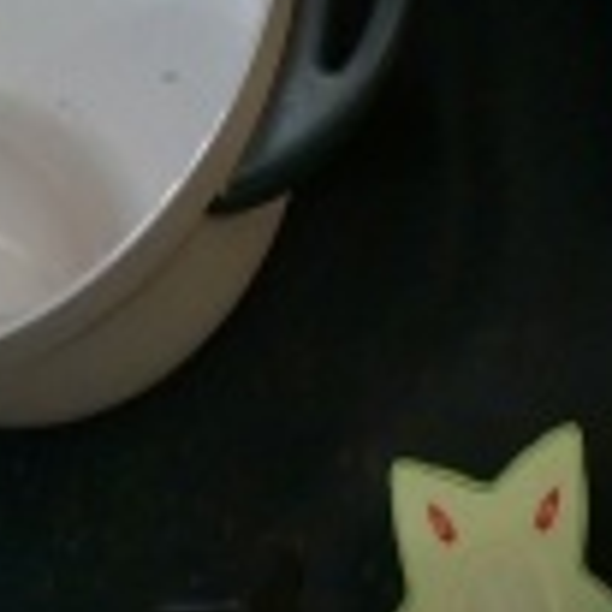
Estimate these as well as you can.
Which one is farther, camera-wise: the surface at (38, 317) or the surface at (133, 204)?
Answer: The surface at (133, 204)
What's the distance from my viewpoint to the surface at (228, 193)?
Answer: 15.8 centimetres
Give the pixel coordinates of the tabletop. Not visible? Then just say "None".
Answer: (74, 591)
